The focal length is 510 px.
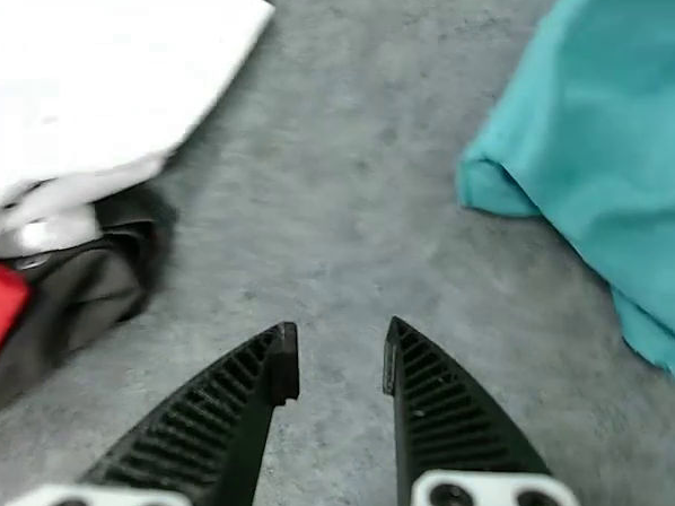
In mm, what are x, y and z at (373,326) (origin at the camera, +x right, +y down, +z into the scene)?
(17, 36, 252)

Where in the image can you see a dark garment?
(94, 282)

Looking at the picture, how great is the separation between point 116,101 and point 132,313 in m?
0.108

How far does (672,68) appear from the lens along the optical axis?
0.786 feet

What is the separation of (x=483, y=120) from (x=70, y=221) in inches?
7.96

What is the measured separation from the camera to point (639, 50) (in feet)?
0.788

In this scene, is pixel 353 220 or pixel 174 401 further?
pixel 353 220

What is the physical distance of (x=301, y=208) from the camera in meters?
0.255

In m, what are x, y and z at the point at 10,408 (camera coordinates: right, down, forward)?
(-0.176, 0.084, 0.270)

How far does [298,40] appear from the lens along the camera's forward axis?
0.849 ft

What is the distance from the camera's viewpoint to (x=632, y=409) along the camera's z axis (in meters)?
0.241

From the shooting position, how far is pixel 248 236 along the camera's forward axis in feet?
0.845

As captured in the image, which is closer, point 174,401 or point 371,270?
point 174,401

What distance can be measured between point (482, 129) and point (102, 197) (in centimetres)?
18.8

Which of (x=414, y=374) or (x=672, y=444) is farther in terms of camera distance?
(x=672, y=444)

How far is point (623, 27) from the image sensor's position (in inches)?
9.42

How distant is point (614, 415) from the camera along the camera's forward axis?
9.51 inches

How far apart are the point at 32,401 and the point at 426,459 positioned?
25.9 cm
